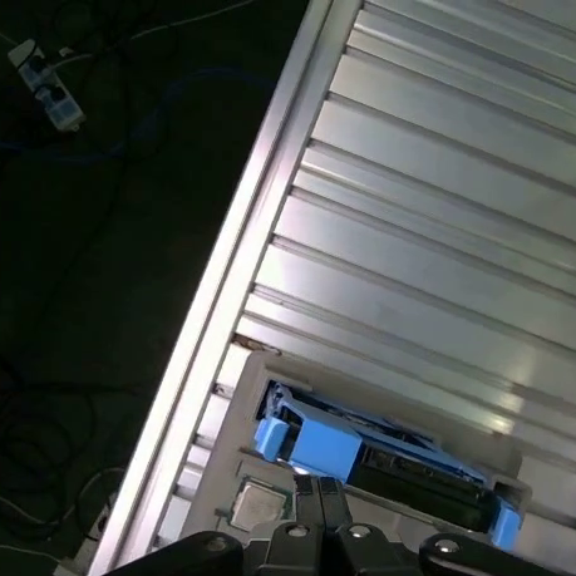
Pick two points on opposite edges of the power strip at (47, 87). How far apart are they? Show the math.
Real span: about 24.1 cm
Edge pixels: (18, 45), (75, 129)
Span in pixels = sqrt((75 - 18)^2 + (129 - 45)^2) = 102 px
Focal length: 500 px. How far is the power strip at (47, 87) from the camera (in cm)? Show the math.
Distance from the camera = focal length * real span / span in pixels = 500 * 24.1 / 102 = 118.1 cm
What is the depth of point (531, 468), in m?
0.371
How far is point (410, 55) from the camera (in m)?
0.383
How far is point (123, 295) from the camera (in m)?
1.182
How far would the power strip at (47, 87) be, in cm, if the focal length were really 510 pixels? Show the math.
Distance from the camera = focal length * real span / span in pixels = 510 * 24.1 / 102 = 120.5 cm
